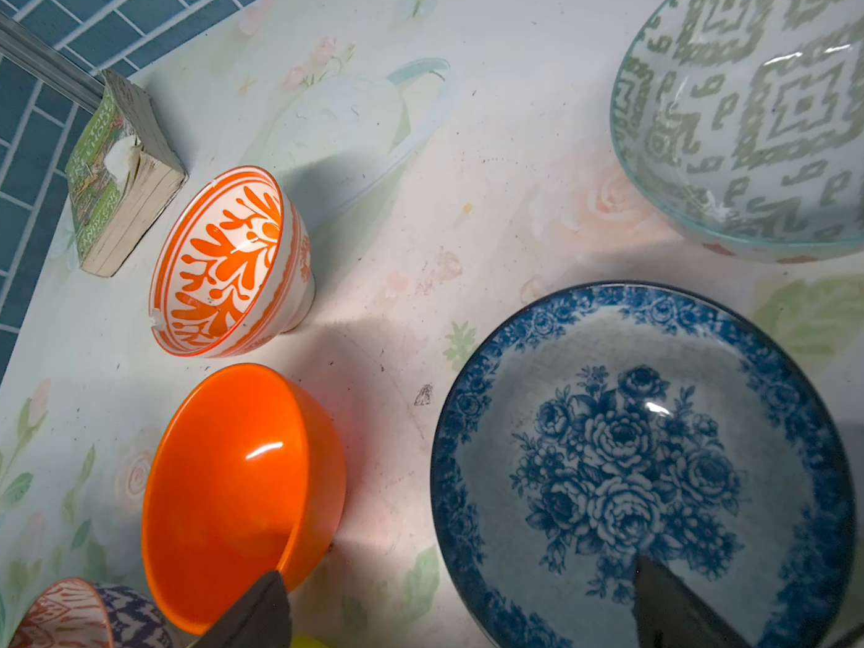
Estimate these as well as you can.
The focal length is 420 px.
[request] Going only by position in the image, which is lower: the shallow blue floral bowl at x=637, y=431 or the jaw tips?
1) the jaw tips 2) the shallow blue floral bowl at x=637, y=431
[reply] 1)
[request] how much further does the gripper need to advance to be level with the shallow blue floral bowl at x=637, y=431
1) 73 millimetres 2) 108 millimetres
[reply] 1)
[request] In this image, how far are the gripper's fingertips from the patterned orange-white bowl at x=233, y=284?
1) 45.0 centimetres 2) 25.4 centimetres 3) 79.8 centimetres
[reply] 2)
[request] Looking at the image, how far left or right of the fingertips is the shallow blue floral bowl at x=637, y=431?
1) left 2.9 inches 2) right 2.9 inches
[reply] 2)
